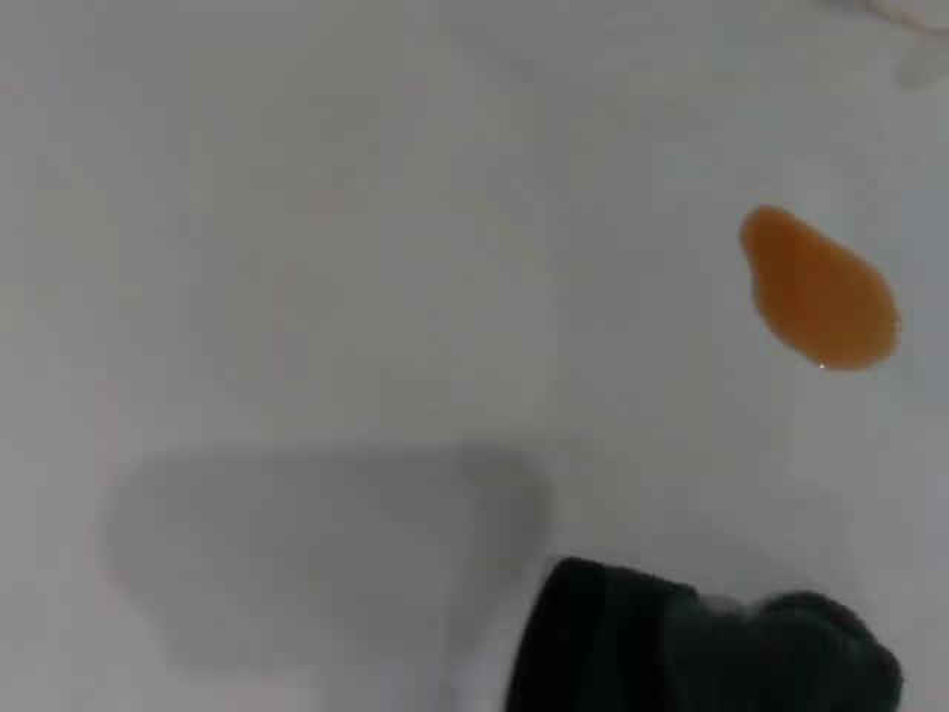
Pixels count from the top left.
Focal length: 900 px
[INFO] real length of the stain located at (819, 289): 4.7 centimeters
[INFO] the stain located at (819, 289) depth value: 24.1 centimeters
